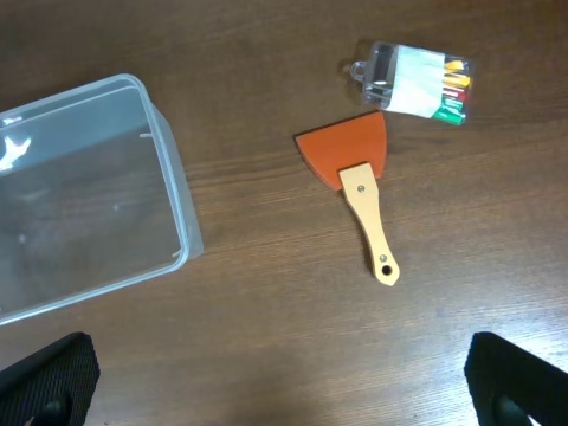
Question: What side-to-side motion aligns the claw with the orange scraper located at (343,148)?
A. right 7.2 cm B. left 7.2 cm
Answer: A

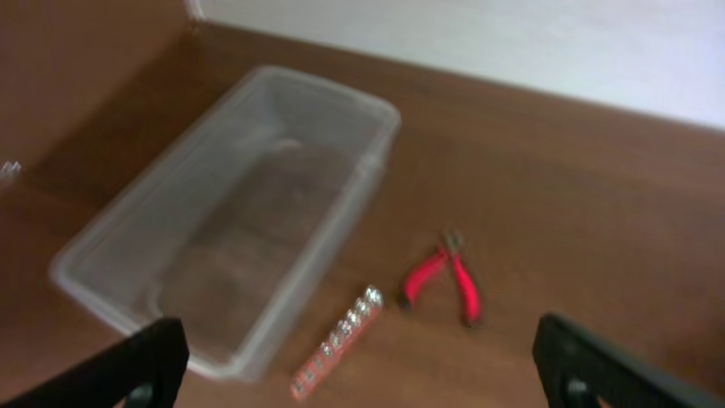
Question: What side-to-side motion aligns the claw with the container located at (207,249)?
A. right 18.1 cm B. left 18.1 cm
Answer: B

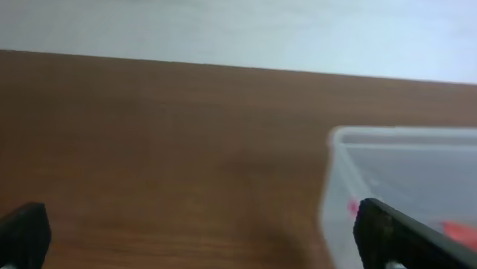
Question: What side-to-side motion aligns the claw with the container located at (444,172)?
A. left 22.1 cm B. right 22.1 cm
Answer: B

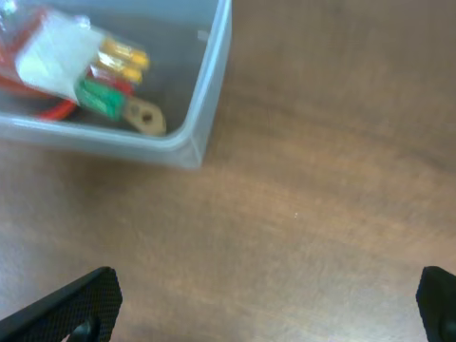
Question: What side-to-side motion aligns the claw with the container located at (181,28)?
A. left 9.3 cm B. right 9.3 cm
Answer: A

